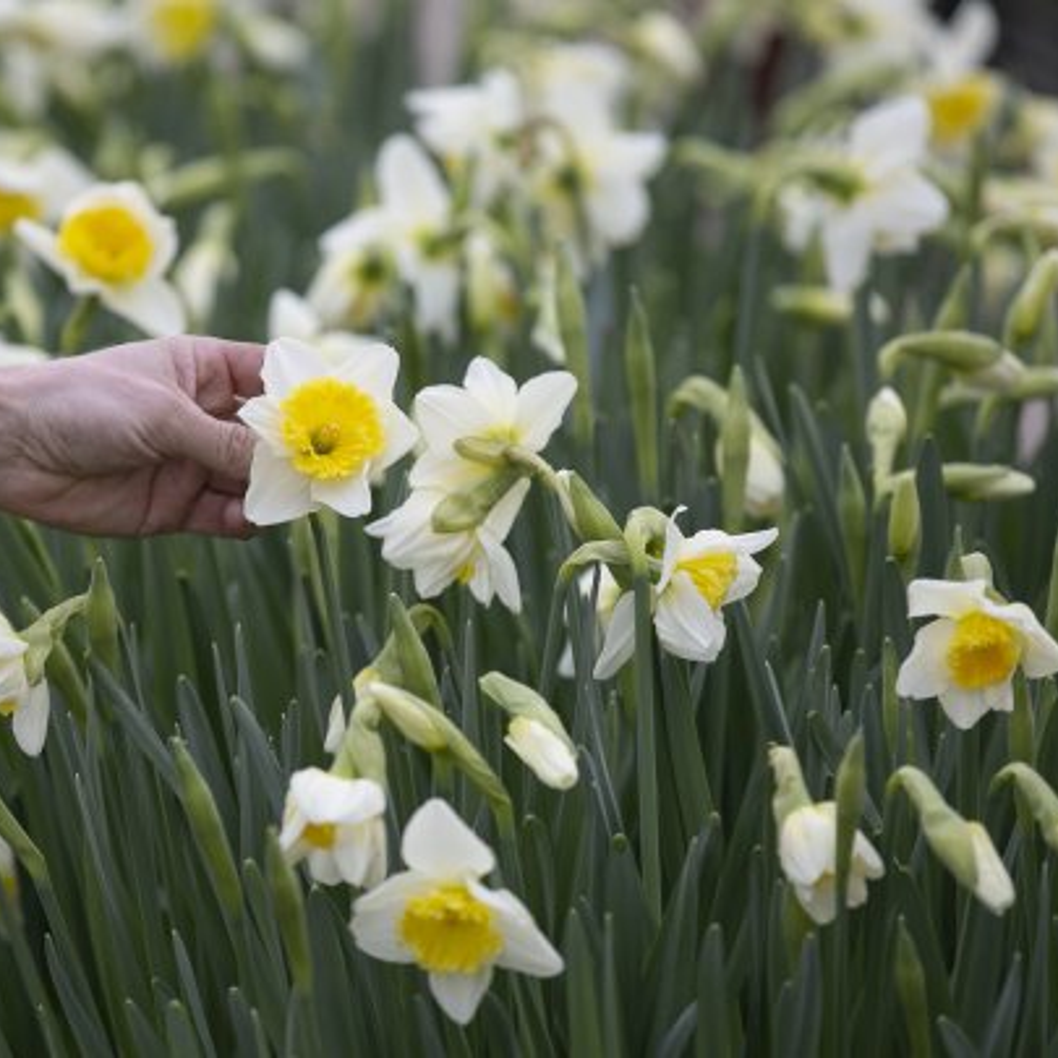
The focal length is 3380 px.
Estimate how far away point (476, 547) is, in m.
1.538
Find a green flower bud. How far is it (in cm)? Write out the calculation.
Pixel: (207, 832)
Edges: (176, 740), (236, 918)
Span in pixels = √((236 - 176)² + (918 - 740)²) = 188 px
Real span ≈ 8.0 cm
Depth = focal length × real span / span in pixels = 3380 × 8.0 / 188 = 143.8 cm
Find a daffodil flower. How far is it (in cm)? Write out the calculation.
Pixel: (450, 915)
Edges: (403, 832), (492, 973)
Span in pixels = √((492 - 403)² + (973 - 832)²) = 167 px
Real span ≈ 6.8 cm
Depth = focal length × real span / span in pixels = 3380 × 6.8 / 167 = 137.6 cm
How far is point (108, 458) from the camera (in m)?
1.578
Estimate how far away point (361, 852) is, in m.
1.394
